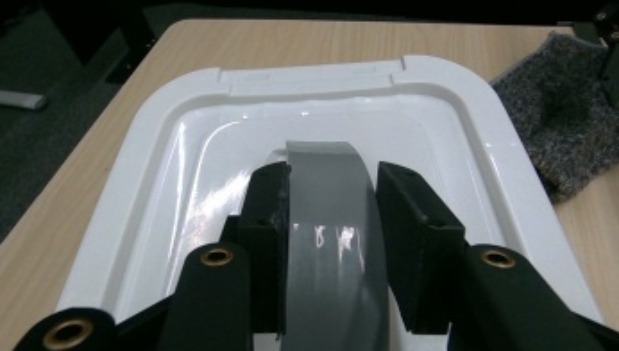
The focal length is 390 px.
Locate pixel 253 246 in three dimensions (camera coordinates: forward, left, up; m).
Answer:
(0.072, 0.010, -0.013)

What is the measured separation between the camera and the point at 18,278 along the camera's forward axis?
314 millimetres

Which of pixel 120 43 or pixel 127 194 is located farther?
pixel 120 43

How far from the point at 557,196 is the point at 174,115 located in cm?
27.9

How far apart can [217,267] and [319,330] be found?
0.023m

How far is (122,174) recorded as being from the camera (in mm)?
159

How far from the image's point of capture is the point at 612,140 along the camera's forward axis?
1.025ft

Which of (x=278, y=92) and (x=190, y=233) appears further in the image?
(x=278, y=92)

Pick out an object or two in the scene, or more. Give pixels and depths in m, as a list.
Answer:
- white lid (188, 142): 0.174 m

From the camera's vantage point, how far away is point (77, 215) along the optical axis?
1.143ft

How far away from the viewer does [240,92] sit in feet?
0.594

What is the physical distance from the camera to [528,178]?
135mm

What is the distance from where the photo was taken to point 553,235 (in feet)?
0.374

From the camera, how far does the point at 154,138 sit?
16.7 centimetres

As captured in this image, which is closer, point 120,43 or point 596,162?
point 596,162

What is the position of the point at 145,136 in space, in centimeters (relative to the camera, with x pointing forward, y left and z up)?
(17.0, 7.3, 1.7)

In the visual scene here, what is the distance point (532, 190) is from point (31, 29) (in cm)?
254.0

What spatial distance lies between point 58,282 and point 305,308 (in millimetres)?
316
